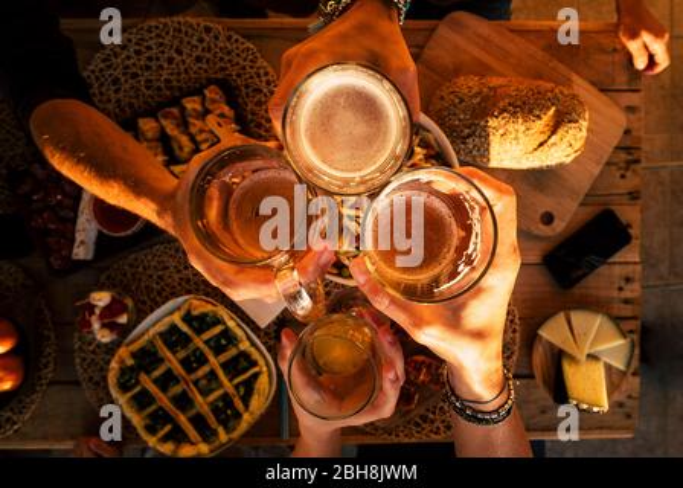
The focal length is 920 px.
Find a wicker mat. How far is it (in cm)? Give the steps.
Pixel: (182, 70)
Edges: (89, 66), (275, 77)
Size in pixels = √((275 − 89)² + (77 − 66)²) = 186 px
Actual size ≈ 34.1 cm
Distance from the camera = focal length × actual size ÷ size in pixels = 920 × 34.1 ÷ 186 = 168.7 cm
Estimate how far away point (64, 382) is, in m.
1.75
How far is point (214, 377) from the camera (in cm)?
173.8
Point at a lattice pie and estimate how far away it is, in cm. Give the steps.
Pixel: (191, 380)
Edges: (121, 404), (262, 356)
Size in pixels = √((262 − 121)² + (404 − 356)²) = 149 px
Actual size ≈ 27.9 cm
Distance from the camera = focal length × actual size ÷ size in pixels = 920 × 27.9 ÷ 149 = 172.3 cm
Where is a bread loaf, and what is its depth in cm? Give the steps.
Pixel: (511, 121)
Edges: (429, 110), (586, 131)
Size in pixels = √((586 − 429)² + (131 − 110)²) = 158 px
Actual size ≈ 26.9 cm
Distance from the camera = focal length × actual size ÷ size in pixels = 920 × 26.9 ÷ 158 = 156.6 cm
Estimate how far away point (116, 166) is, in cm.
147.1
